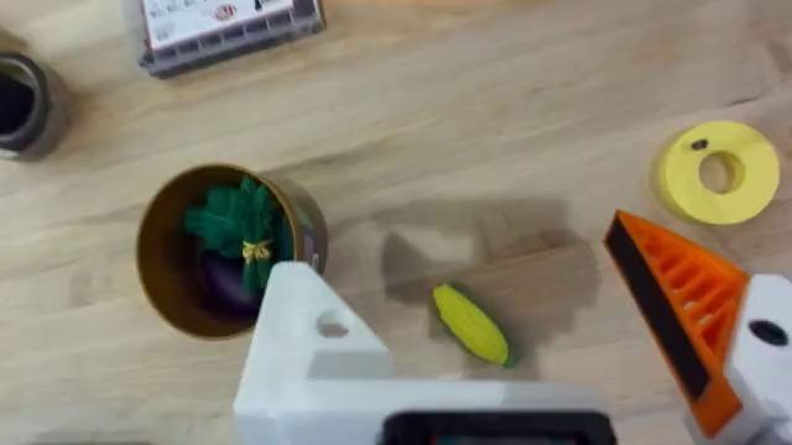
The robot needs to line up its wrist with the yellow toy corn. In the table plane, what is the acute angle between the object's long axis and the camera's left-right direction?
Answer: about 46°
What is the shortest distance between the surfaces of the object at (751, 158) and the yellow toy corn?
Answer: about 18.3 cm
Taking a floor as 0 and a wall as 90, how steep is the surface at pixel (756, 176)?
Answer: about 7°
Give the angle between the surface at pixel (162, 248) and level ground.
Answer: about 76°
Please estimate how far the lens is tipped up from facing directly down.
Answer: about 11°
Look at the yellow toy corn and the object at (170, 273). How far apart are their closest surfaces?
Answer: about 10.3 cm
